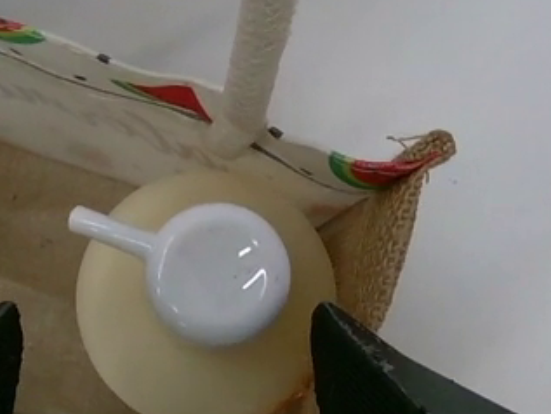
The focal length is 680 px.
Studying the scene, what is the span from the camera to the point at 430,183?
0.330m

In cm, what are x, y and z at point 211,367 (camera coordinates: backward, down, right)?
(-17.7, 4.2, -1.7)

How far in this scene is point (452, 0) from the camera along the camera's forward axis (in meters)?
0.350

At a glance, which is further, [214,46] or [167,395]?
[214,46]

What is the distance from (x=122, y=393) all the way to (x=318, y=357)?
72 millimetres

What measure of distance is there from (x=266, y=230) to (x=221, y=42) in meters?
0.204

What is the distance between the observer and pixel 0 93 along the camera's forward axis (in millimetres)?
232

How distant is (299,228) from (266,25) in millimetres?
83

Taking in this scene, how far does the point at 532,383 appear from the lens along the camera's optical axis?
31.7cm

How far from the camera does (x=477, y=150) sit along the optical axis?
0.336 m

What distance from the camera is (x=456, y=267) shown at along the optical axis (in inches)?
12.73

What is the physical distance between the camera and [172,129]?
20.7cm

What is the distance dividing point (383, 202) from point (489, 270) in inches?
6.47

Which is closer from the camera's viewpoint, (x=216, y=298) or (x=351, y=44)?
(x=216, y=298)

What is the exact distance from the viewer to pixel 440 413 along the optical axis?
0.300 feet

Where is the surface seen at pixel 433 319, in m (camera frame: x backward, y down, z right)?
(-0.317, 0.051, 0.070)

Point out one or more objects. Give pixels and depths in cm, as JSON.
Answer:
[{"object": "cream pump bottle", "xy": [207, 374], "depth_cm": 17.8}]

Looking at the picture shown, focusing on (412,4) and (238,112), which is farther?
(412,4)
